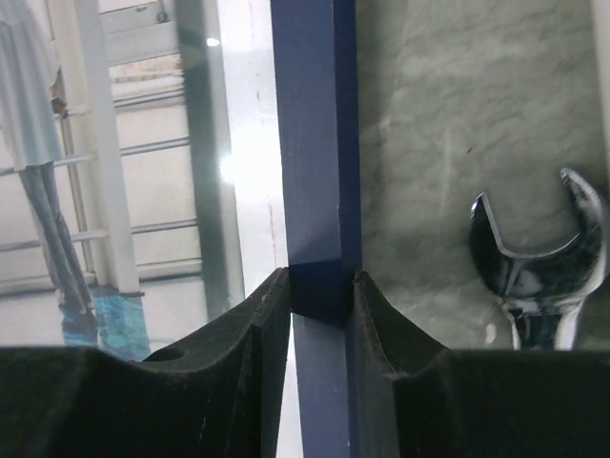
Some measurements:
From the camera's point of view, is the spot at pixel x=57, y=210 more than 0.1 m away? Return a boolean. true
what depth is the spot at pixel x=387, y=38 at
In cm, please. 13.5 cm
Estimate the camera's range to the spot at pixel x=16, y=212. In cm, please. 22.9 cm
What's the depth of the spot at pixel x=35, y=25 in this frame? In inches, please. 7.4 in
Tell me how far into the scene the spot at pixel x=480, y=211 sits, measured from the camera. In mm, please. 133 mm
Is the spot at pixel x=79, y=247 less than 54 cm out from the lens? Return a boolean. true
